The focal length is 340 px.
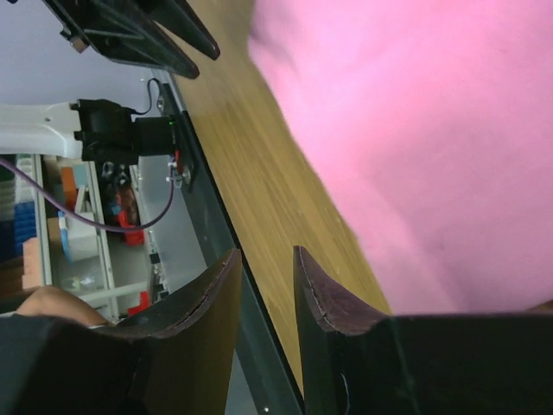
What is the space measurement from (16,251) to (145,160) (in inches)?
74.44

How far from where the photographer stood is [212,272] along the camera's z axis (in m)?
0.11

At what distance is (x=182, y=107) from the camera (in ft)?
1.74

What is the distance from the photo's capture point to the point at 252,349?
417 millimetres

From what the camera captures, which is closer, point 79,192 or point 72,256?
point 72,256

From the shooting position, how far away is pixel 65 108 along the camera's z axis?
0.45 meters

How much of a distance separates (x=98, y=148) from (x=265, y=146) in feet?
0.95

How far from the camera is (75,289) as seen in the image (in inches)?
82.21

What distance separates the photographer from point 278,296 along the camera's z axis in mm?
339

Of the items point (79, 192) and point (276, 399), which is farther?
point (79, 192)

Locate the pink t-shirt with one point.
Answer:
(432, 130)

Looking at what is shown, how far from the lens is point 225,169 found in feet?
1.34

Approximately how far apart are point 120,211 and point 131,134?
85.94 inches

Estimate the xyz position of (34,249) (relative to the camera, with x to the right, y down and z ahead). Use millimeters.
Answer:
(-1535, 248, 2124)

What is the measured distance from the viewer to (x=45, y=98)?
726 millimetres

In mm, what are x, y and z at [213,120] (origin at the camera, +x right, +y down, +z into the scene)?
(-79, -109, 418)

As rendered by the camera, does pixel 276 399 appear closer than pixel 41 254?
Yes

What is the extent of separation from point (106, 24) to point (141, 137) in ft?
1.03
